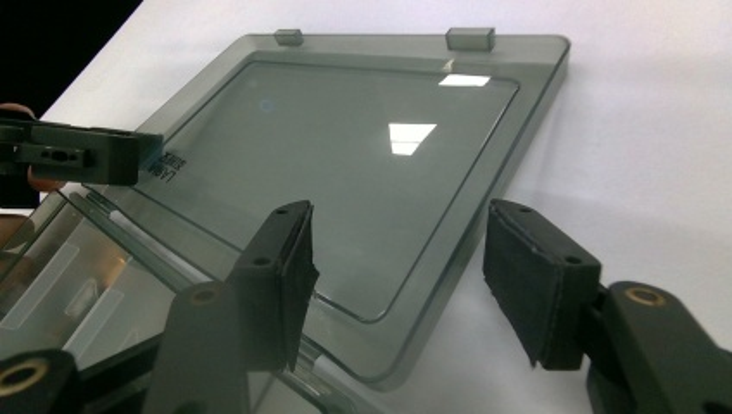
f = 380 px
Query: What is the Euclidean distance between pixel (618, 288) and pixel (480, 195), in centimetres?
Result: 7.0 centimetres
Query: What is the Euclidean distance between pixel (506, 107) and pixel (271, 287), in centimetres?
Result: 11.7 centimetres
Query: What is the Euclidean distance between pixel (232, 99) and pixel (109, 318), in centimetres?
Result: 14.9 centimetres
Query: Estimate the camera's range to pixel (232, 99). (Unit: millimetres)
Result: 234 millimetres
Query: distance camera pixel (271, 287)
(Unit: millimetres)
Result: 68 millimetres
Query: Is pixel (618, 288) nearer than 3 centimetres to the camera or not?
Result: No
